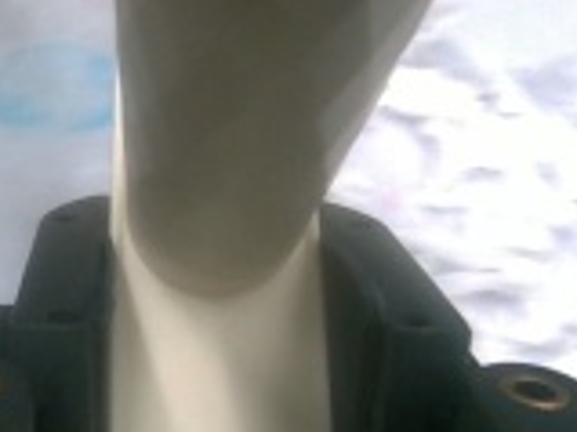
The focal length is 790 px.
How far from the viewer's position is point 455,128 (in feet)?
0.977

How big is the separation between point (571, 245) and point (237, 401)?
21.0cm

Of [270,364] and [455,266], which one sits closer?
[270,364]

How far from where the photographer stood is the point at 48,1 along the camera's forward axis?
29.9 cm

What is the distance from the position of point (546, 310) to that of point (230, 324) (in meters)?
0.183

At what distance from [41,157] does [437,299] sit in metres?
0.192

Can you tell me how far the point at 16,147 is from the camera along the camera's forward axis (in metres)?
0.252

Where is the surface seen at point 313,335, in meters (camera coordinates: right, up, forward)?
(0.003, -0.014, 0.095)

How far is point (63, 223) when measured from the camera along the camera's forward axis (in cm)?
10.4

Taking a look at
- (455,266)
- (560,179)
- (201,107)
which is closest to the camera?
(201,107)

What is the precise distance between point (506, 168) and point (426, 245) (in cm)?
4.9

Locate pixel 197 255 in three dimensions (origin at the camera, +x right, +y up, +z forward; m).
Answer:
(-0.011, -0.005, 0.092)

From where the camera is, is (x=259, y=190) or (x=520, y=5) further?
(x=520, y=5)

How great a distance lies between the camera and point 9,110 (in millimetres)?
261

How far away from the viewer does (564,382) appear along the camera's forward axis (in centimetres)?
8.0

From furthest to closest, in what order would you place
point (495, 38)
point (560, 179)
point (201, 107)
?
point (495, 38)
point (560, 179)
point (201, 107)

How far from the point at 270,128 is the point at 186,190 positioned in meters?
0.014

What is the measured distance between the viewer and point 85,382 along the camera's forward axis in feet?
0.249

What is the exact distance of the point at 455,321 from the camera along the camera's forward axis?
0.084 m

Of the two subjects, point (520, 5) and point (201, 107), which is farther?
point (520, 5)

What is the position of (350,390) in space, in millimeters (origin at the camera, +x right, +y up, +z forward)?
(6, -19, 88)

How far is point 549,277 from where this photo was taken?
0.264 metres

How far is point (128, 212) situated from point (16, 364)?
31mm
